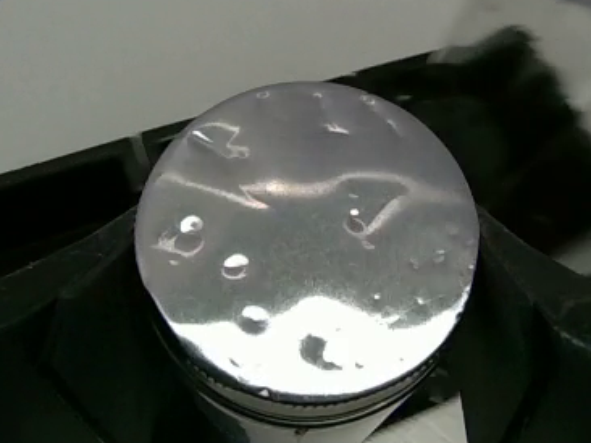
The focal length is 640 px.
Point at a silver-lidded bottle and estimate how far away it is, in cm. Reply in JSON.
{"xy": [307, 219], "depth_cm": 10.2}
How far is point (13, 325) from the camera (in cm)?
7.3
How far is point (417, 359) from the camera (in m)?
0.092
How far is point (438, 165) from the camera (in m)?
0.109
